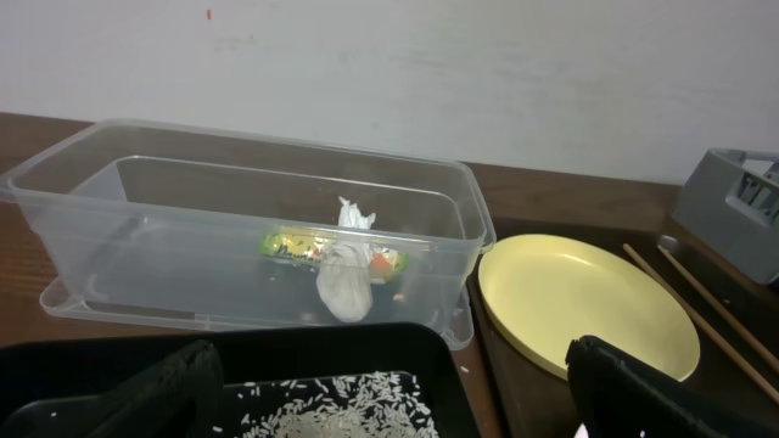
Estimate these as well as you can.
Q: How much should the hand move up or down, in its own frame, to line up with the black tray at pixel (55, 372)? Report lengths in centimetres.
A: down: 10.7
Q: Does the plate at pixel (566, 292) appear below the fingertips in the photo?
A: nope
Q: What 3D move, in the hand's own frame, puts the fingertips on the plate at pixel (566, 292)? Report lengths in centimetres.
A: right: 16.7, then down: 15.6, then forward: 23.7
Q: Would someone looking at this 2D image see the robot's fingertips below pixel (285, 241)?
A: yep
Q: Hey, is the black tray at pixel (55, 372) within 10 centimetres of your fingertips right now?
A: nope
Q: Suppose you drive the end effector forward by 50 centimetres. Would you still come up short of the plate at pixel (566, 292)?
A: nope
